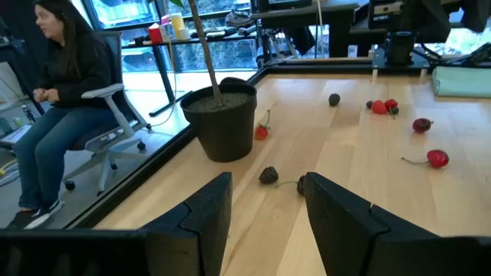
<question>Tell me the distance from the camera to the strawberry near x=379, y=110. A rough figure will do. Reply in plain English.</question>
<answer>Around 46 cm.</answer>
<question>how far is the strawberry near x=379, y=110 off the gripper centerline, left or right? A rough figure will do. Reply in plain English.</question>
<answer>Looks like 23 cm to the right.</answer>
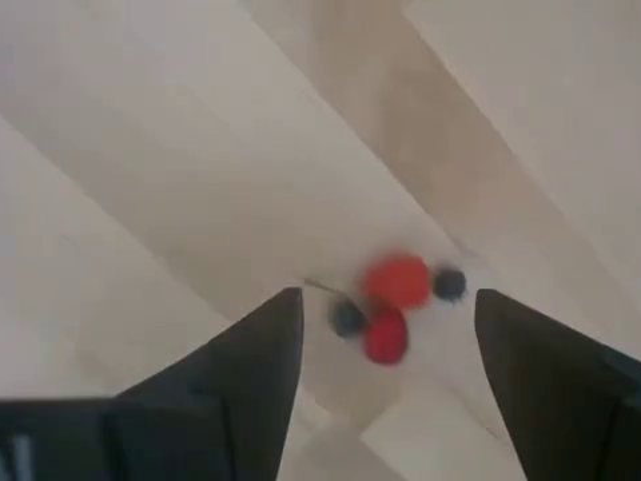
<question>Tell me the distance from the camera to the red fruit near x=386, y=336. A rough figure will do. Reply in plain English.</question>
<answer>Around 18 cm.</answer>
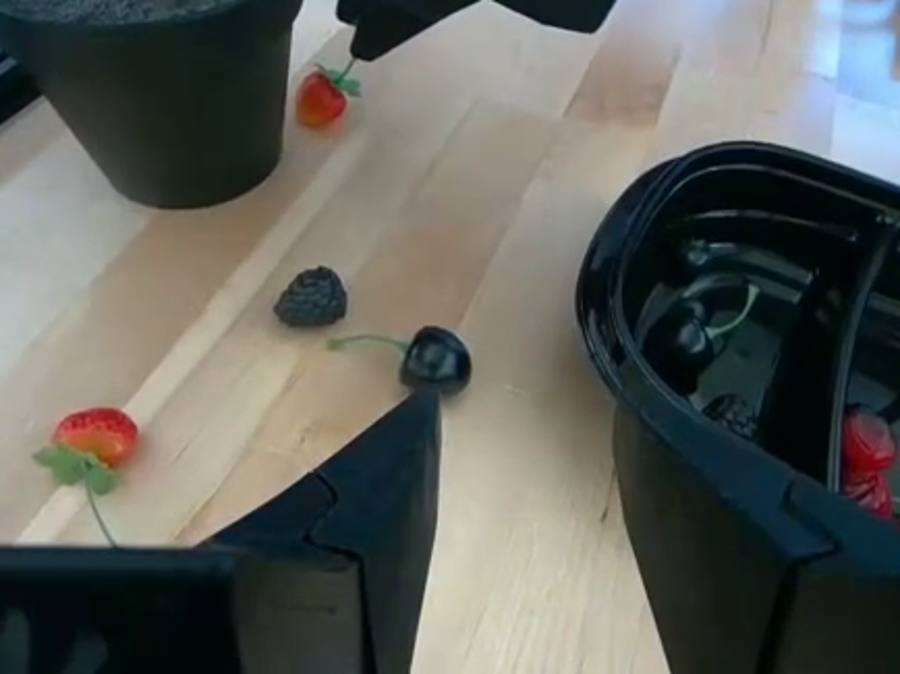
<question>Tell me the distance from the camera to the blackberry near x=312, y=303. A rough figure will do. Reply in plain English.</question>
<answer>Around 25 cm.</answer>
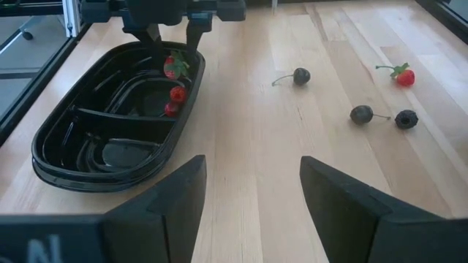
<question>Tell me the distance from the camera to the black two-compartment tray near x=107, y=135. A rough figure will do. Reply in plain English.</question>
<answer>Around 29 cm.</answer>
